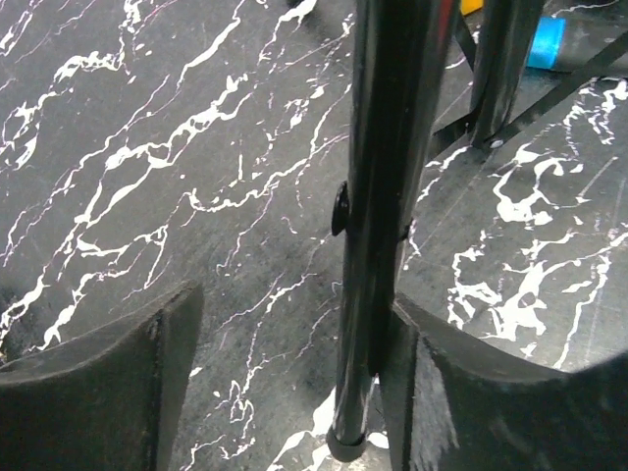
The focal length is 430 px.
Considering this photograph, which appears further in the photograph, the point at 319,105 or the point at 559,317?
the point at 319,105

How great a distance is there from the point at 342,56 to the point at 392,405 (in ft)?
0.72

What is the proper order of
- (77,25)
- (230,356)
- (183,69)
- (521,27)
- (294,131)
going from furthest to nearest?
(77,25), (183,69), (294,131), (230,356), (521,27)

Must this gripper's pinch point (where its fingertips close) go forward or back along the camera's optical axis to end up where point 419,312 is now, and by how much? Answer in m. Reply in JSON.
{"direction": "back", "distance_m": 0.039}

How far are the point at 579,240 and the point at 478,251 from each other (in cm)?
4.5

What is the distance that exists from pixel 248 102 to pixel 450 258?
0.16 meters

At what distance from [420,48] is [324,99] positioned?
0.694ft

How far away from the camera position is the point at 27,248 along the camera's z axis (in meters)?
0.29

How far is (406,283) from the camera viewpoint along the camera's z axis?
0.716ft

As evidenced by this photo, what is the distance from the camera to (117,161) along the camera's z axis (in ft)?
0.96

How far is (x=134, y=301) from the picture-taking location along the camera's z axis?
25.9 centimetres

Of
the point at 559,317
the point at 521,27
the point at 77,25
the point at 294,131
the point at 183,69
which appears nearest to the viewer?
the point at 521,27

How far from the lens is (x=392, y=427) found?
0.11 m

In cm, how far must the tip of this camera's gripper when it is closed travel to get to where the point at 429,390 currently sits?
7.5

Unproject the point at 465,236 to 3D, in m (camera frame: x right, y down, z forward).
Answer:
(0.077, 0.001, 0.217)

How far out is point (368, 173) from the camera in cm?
7.5

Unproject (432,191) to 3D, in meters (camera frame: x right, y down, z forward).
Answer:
(0.063, -0.023, 0.228)

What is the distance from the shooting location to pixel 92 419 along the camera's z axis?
0.07 m

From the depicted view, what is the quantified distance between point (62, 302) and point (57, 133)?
0.434 ft

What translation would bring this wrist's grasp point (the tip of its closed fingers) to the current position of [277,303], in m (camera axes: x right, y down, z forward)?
(-0.010, 0.018, 0.085)

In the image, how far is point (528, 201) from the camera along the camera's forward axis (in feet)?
0.70

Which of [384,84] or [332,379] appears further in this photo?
[332,379]

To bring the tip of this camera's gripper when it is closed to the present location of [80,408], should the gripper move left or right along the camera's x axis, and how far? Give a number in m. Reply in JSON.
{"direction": "left", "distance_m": 0.027}

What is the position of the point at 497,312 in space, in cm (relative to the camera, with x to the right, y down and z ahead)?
(8.7, 3.7, 20.3)

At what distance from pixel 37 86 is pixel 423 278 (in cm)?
33.6

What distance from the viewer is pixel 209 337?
240mm

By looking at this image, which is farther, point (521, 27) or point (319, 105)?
point (319, 105)
